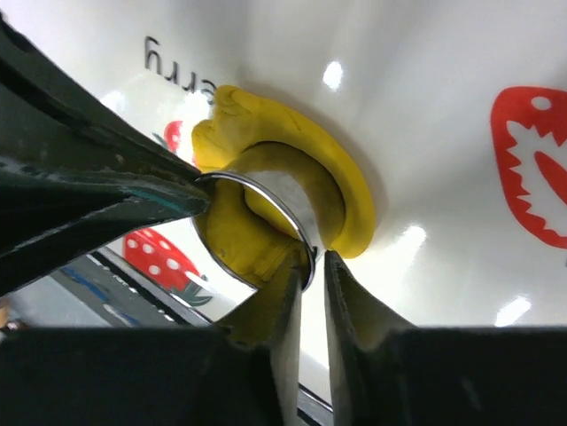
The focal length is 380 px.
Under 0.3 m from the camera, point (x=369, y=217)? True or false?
True
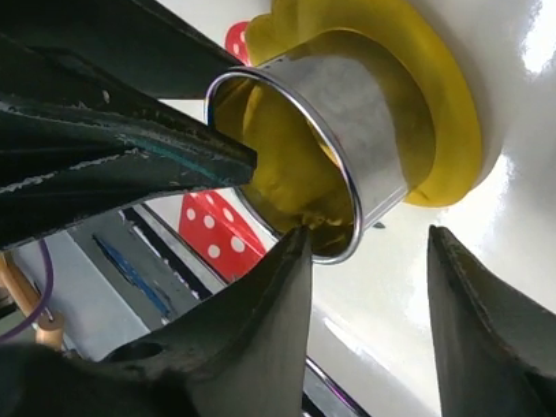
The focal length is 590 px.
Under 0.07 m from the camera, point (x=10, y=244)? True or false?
False
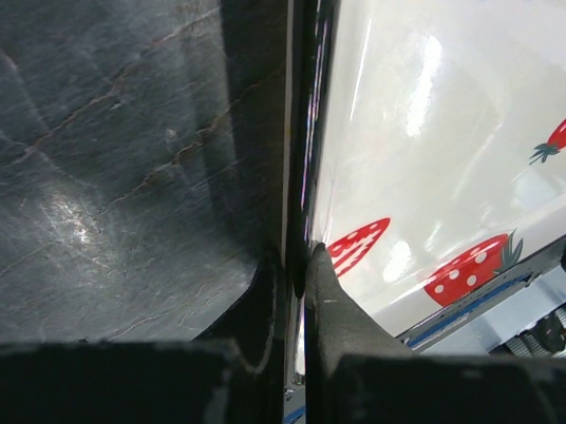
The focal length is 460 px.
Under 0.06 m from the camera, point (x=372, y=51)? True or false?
False
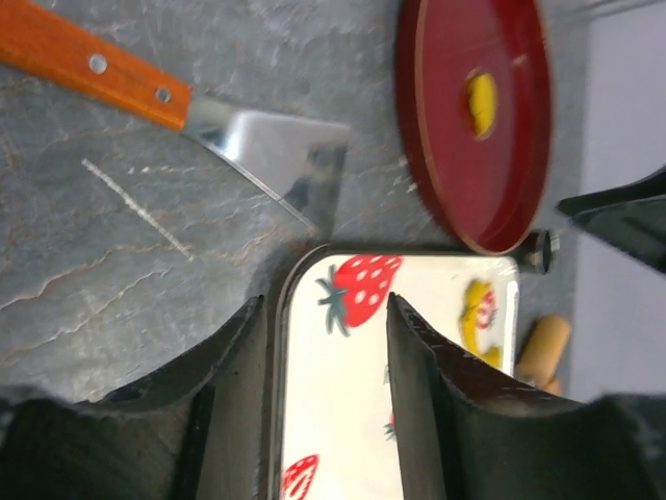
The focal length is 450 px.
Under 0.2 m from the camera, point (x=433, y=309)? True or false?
False
